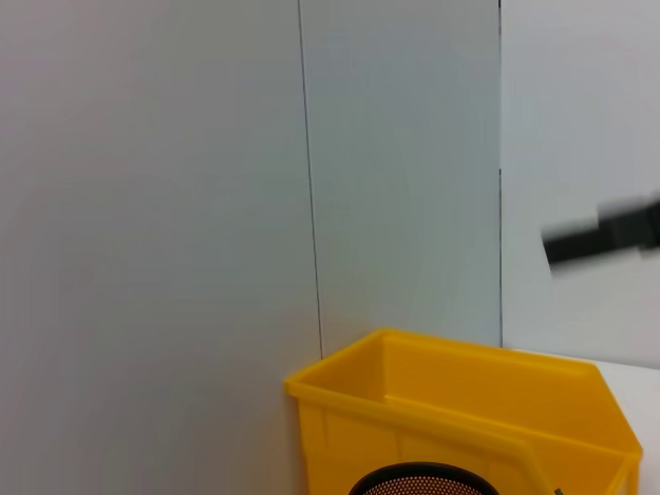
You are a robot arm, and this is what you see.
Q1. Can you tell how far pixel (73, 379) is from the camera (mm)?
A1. 326

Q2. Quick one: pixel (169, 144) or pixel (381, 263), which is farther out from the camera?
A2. pixel (381, 263)

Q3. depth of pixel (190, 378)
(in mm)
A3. 393

